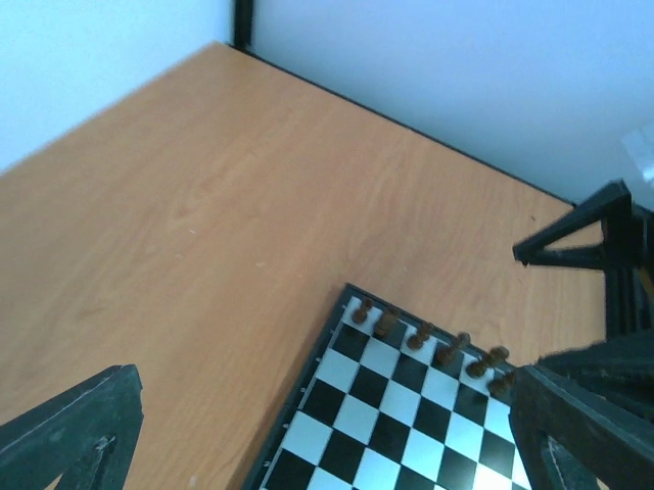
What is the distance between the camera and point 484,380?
391 millimeters.
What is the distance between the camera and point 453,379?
385 millimeters.
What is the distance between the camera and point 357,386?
363 millimeters.
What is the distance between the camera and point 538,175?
685 millimeters.
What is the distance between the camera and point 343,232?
490 millimeters.
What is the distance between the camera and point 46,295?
368 millimeters.
